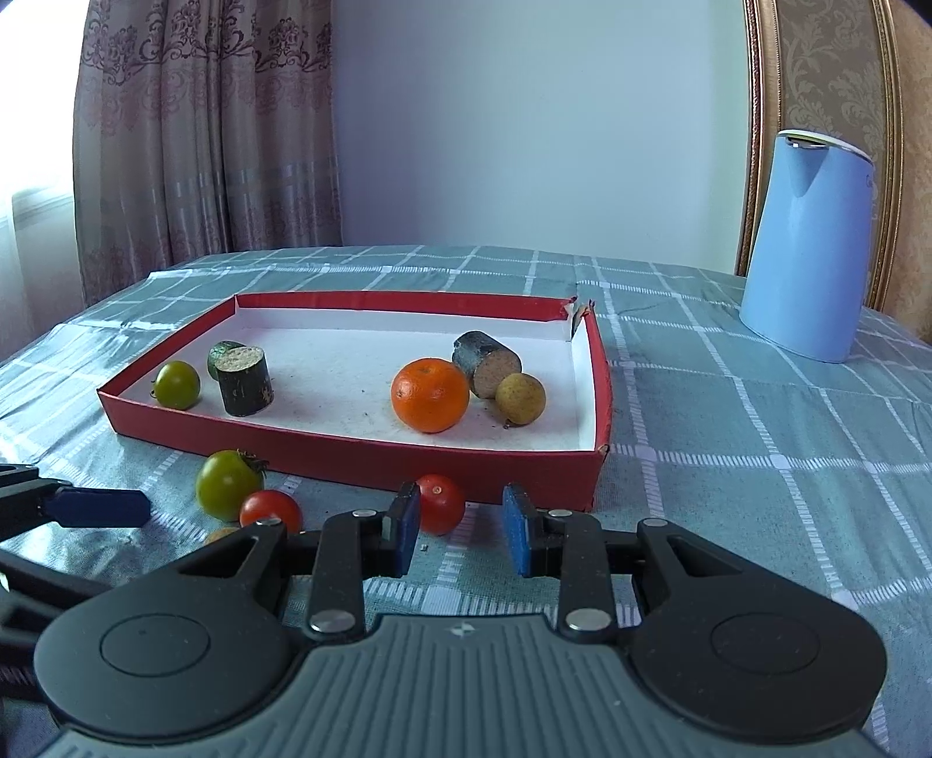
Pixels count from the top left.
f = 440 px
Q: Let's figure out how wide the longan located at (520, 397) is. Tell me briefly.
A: The longan located at (520, 397) has a width of 0.028 m.
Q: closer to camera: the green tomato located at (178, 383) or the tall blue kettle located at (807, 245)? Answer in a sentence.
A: Out of the green tomato located at (178, 383) and the tall blue kettle located at (807, 245), closest to the camera is the green tomato.
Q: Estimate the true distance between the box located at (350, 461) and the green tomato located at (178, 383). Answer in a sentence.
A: The straight-line distance between the box located at (350, 461) and the green tomato located at (178, 383) is 0.153 m.
